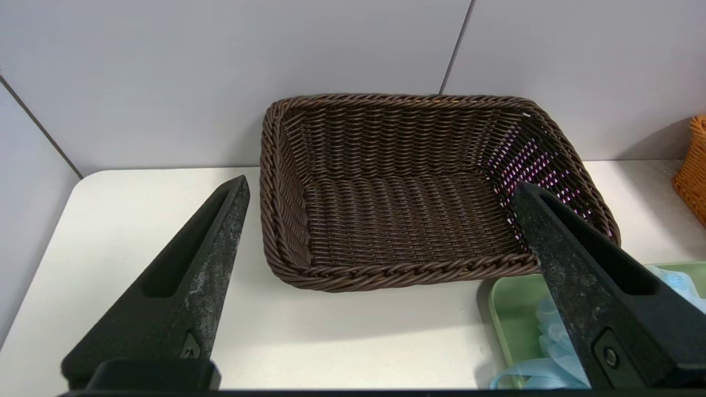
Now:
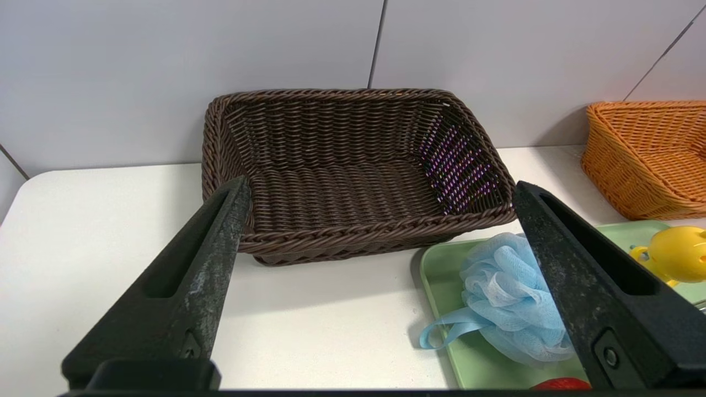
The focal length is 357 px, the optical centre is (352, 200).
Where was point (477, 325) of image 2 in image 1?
[562, 382]
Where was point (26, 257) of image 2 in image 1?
[78, 263]
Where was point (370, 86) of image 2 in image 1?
[443, 91]
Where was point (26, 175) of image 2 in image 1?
[80, 174]
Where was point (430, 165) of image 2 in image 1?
[500, 180]
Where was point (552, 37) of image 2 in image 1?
[667, 38]
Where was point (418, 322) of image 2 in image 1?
[486, 365]
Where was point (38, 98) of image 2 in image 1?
[93, 99]
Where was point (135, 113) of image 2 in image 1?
[188, 116]
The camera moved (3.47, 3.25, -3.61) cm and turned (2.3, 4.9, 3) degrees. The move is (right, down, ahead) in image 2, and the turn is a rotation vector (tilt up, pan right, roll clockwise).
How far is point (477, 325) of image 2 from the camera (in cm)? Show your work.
In image 1: (562, 382)
Lens distortion: small
Without the rotation = (562, 382) rotated by (-2.3, -4.9, -3) degrees = (536, 381)
Disparity in x = 536 - 477 = 59 px
Pixels from centre = 536 - 352 = 184 px
Depth = (focal length * move right - pixels from centre * move ahead) / disparity = (357 * 3.47 - 184 * (-3.61)) / 59 = (1238.79 - (-664.24)) / 59 = 1903.03 / 59 = 32.3 cm
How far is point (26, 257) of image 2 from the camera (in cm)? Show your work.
In image 1: (78, 263)
Lens distortion: small
Without the rotation = (78, 263) rotated by (-2.3, -4.9, -3) degrees = (28, 300)
Disparity in y = 300 - 257 = 43 px
Pixels from centre = 300 - 200 = 100 px
Depth = (focal length * move down - pixels from centre * move ahead) / disparity = (357 * 3.25 - 100 * (-3.61)) / 43 = (1160.25 - (-361)) / 43 = 1521.25 / 43 = 35.4 cm
